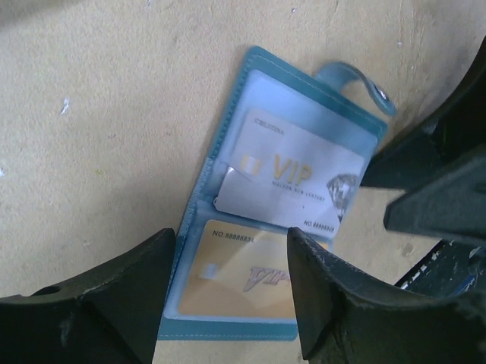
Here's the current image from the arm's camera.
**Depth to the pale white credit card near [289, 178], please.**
roughly 16.1 cm

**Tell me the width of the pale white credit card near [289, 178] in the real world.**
roughly 5.3 cm

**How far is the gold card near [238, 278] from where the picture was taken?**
roughly 16.3 cm

